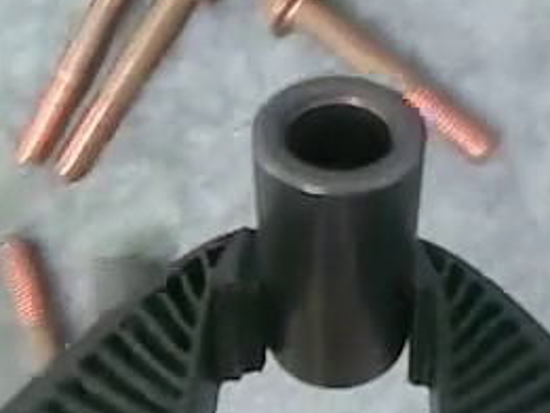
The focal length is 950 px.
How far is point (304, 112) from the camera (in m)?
0.114
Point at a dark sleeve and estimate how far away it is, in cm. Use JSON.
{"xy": [336, 226], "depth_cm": 10.6}
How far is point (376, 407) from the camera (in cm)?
25.1
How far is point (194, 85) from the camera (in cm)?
27.5
